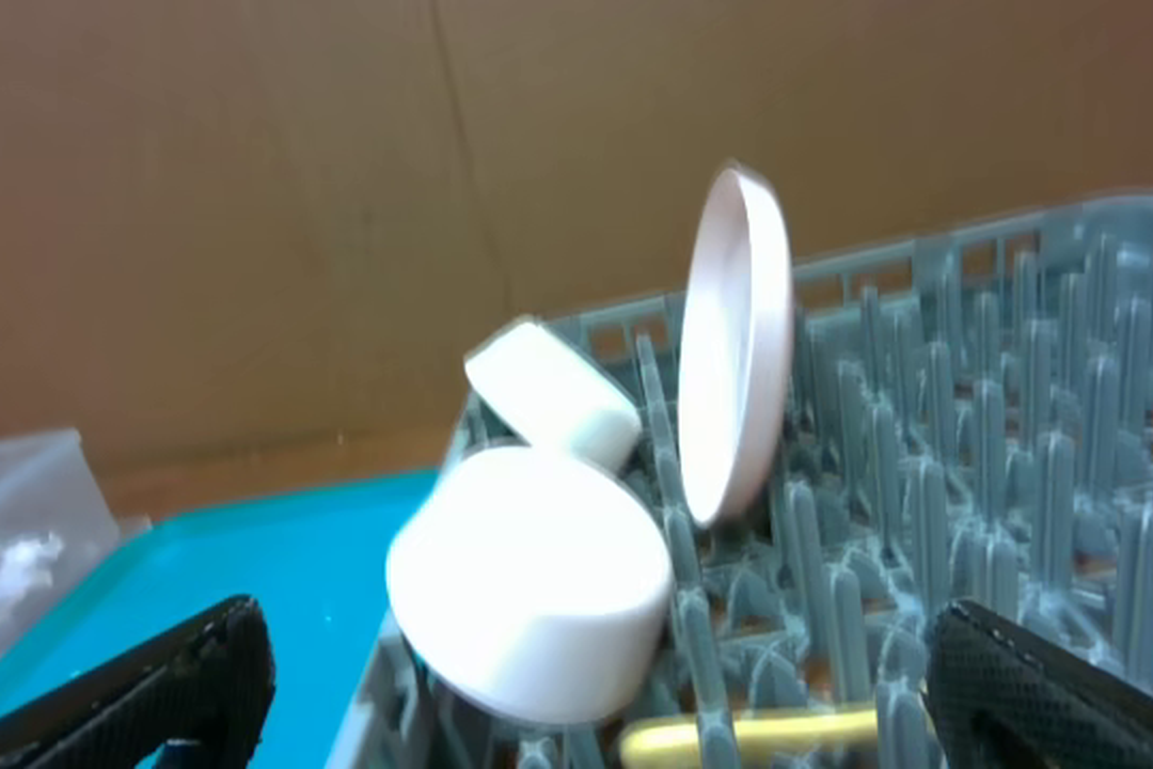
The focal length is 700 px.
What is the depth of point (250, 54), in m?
0.56
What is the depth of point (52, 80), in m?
0.58
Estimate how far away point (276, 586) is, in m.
0.47
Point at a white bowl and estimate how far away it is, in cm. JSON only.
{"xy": [530, 577], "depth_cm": 24.1}
